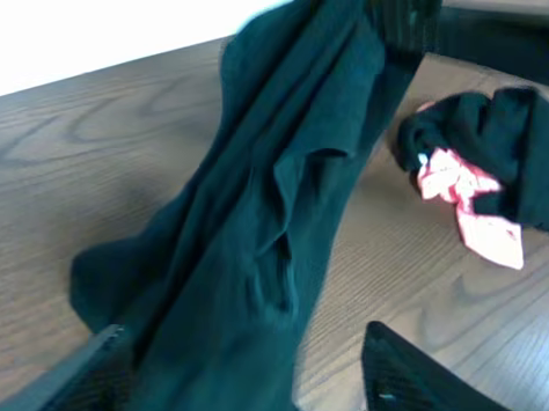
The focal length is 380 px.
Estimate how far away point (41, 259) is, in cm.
40.1
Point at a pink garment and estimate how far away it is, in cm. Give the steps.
Location: (453, 180)
Edge pixels: (431, 156), (523, 260)
Apparent size = sqrt((523 - 431)**2 + (260 - 156)**2) = 139 px
Real size ~ 19.3 cm
Distance from the camera = focal length * real size / apparent size = 380 * 19.3 / 139 = 52.8 cm
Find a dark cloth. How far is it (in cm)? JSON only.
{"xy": [510, 133], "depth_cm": 51.3}
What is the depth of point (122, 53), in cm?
56.7
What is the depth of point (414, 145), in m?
0.557
